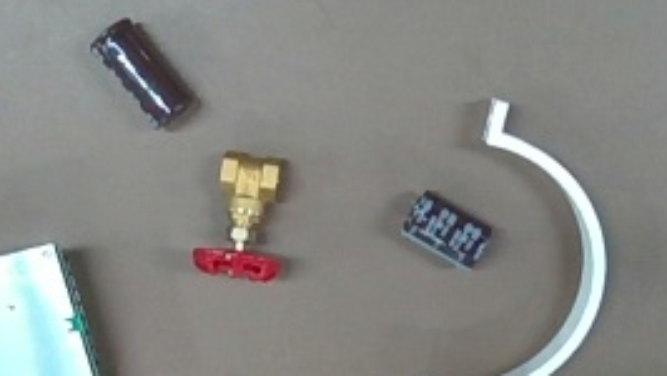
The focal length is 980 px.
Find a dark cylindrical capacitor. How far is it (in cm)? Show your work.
Location: (149, 76)
Endpoints: (108, 28), (180, 118)
Size in pixels = √((180 − 108)² + (118 − 28)²) = 115 px
Actual size ≈ 6.6 cm
Depth = focal length × actual size / size in pixels = 980 × 6.6 / 115 = 56.2 cm
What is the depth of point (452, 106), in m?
0.58
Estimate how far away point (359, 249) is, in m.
0.60
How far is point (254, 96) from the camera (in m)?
0.58
